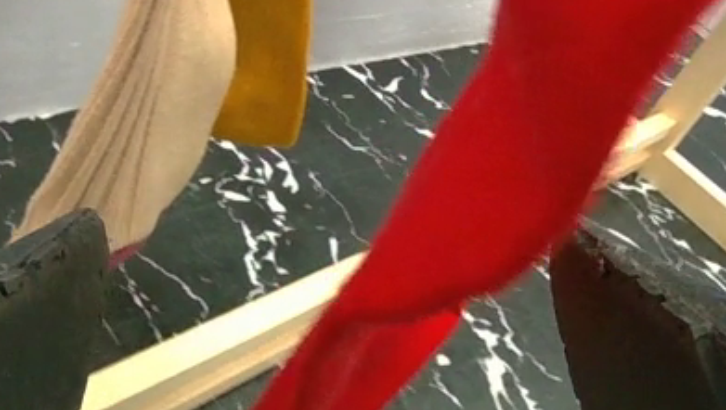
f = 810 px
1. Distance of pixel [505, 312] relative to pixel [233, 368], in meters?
0.153
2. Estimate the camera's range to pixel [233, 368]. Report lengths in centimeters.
31.1
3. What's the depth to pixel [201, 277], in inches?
14.0
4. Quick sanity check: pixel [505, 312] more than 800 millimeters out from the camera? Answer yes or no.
no
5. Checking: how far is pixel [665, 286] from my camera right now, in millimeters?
105
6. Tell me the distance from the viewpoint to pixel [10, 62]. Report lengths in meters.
0.358
